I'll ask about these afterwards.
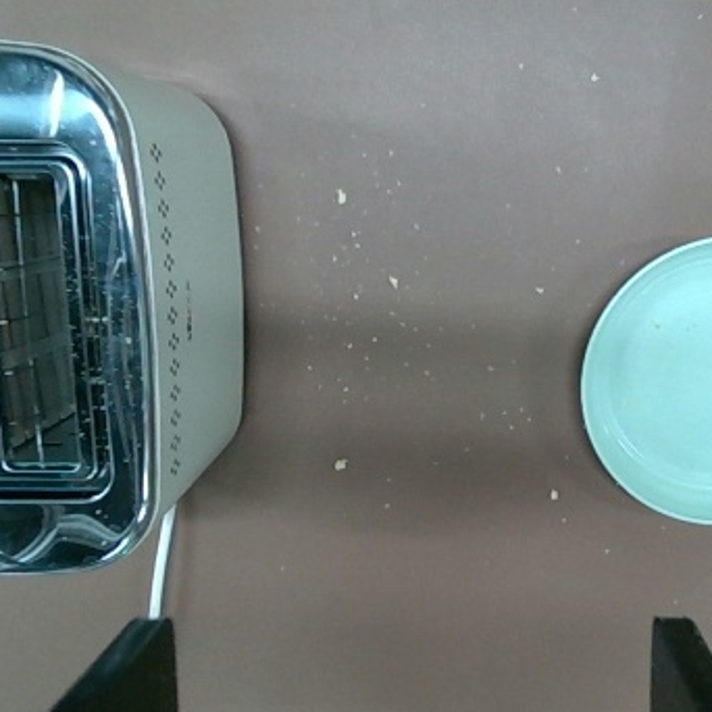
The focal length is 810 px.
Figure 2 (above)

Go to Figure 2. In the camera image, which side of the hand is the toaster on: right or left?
Left
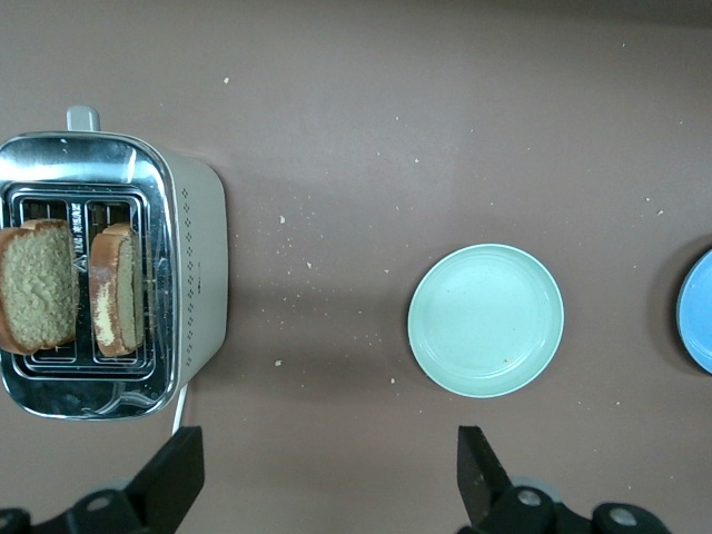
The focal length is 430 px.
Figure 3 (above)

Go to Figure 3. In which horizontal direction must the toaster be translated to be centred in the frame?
Right
